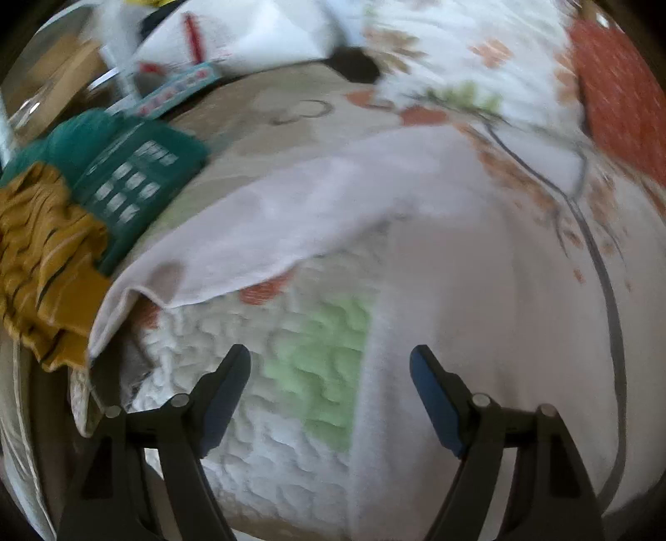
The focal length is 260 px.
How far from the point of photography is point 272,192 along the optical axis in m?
0.22

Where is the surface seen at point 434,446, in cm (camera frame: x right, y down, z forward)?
(5.8, 9.3, 11.0)

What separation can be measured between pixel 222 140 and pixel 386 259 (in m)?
0.35

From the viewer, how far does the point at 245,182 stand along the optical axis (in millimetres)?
271

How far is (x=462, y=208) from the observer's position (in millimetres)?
212

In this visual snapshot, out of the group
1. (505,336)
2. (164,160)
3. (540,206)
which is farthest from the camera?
(164,160)

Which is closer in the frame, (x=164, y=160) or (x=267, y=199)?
(x=267, y=199)

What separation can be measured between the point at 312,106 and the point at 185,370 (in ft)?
1.45

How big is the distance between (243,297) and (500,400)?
7.49 inches

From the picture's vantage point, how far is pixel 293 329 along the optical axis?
6.48 inches

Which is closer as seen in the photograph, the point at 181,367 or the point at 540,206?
the point at 181,367

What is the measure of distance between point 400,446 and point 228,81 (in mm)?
648

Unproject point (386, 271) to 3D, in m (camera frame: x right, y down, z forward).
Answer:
(0.040, -0.005, 0.180)

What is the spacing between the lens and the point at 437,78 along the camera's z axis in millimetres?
305

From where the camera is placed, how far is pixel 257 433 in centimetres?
13.3

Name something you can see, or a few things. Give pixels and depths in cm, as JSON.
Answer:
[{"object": "green folded garment", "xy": [132, 175], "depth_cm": 25.0}, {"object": "box", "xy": [175, 95], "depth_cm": 33.9}, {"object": "quilted bedspread", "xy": [291, 395], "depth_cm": 14.2}, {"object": "small white garment", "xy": [479, 257], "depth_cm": 17.9}]

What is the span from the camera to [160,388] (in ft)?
0.51

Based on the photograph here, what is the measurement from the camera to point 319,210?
0.22 m
